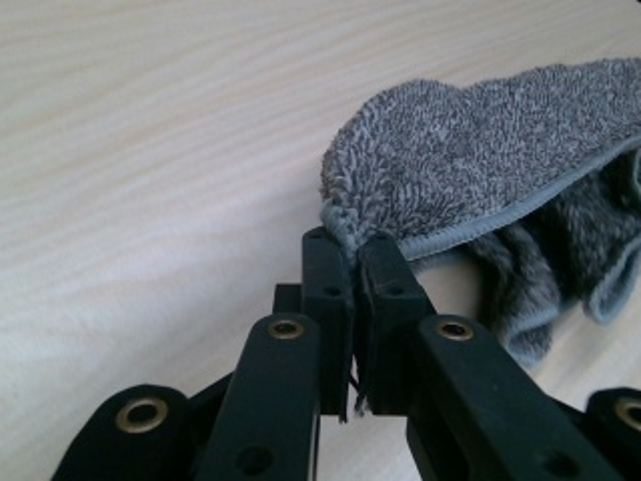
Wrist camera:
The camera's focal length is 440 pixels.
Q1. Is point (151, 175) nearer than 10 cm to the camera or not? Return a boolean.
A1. false

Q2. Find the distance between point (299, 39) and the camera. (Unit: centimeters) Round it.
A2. That's 27 cm.

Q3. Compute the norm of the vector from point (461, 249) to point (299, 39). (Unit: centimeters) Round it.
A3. Straight line: 17 cm.

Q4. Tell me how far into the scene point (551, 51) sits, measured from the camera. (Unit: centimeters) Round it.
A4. 35 cm from the camera.

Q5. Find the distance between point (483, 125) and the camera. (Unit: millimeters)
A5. Maybe 167 mm.

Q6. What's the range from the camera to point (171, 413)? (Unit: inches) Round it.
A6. 2 in or so.

